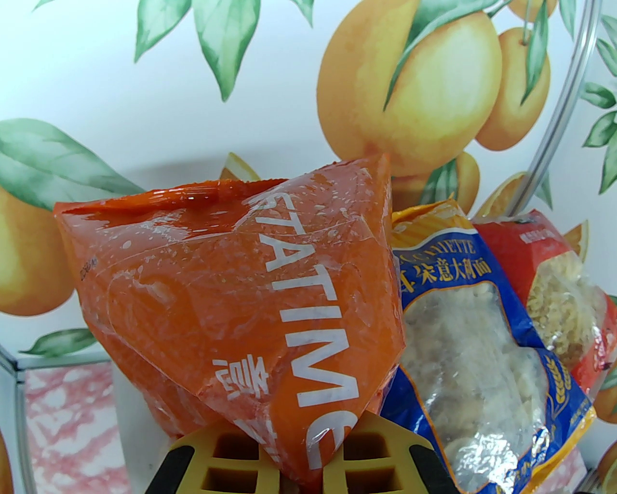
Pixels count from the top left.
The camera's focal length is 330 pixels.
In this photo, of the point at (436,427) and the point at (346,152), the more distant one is the point at (346,152).
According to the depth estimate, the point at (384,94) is 14 in from the camera.
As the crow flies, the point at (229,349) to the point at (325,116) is 13 in.
